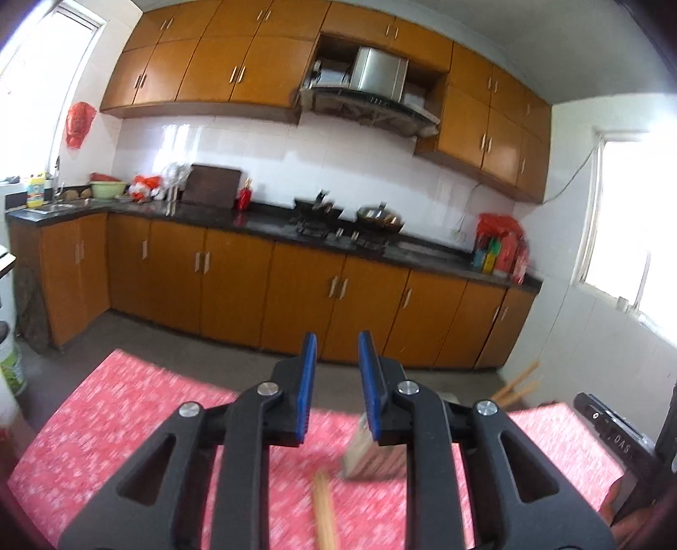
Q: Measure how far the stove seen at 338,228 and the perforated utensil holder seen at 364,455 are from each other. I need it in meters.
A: 1.43 meters
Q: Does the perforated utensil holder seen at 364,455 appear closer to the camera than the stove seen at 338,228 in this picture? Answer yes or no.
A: yes
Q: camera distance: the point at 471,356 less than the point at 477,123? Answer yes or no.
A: no
